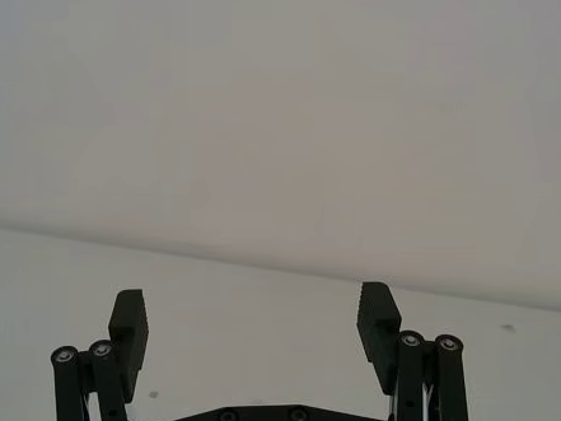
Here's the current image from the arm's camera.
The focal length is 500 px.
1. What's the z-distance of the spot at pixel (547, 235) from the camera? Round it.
16 inches
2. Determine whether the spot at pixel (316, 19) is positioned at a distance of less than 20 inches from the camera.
Yes
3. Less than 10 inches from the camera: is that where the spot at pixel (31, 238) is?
No
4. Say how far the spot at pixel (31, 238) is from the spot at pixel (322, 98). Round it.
11 inches
